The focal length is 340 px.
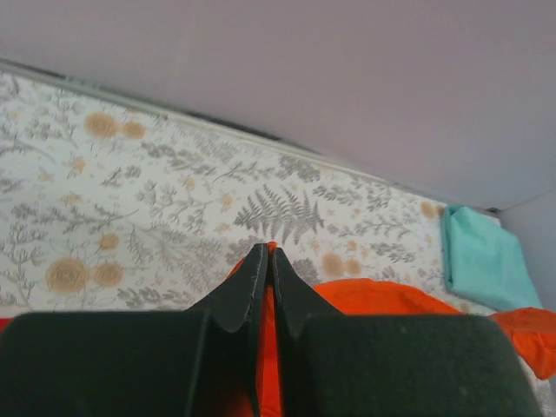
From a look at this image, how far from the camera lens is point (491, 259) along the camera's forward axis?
0.680 metres

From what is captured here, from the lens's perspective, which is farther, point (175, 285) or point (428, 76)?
point (428, 76)

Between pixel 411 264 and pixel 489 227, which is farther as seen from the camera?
pixel 489 227

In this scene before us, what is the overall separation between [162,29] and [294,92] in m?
0.194

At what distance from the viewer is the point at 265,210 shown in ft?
1.688

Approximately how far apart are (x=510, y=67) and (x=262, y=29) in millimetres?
336

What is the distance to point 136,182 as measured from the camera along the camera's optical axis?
1.447 feet

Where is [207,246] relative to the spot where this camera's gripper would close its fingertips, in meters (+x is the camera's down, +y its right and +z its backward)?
(0.027, -0.083, -0.300)

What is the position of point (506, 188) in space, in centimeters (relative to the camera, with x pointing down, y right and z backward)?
(-5.2, 51.6, -74.0)

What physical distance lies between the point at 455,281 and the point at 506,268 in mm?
163

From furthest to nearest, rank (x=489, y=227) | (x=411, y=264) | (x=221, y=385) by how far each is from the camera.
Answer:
(x=489, y=227) → (x=411, y=264) → (x=221, y=385)

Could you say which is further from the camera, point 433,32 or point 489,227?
point 489,227

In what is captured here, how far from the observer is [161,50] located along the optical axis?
1.426 ft

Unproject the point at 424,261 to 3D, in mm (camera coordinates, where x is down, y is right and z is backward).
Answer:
(92, 285, -631)

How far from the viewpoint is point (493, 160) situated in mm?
647

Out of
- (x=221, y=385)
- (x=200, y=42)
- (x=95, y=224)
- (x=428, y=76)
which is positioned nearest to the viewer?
(x=221, y=385)

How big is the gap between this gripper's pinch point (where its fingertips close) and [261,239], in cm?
34.4

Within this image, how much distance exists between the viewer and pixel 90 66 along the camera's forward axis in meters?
0.452

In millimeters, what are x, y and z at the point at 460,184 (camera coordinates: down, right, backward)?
(-59, 409, -729)

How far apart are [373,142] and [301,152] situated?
0.423ft

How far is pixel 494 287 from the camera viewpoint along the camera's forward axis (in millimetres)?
643

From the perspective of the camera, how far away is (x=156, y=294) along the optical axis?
39.8 centimetres

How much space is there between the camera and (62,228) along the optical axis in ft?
1.245

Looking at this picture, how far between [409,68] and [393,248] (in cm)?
30.2

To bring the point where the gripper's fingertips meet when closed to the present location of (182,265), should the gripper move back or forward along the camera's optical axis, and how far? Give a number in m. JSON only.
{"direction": "forward", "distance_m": 0.276}

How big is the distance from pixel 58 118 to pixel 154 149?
0.394 feet

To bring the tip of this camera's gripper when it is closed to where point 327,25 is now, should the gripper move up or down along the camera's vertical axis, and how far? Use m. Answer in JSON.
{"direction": "up", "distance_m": 0.240}
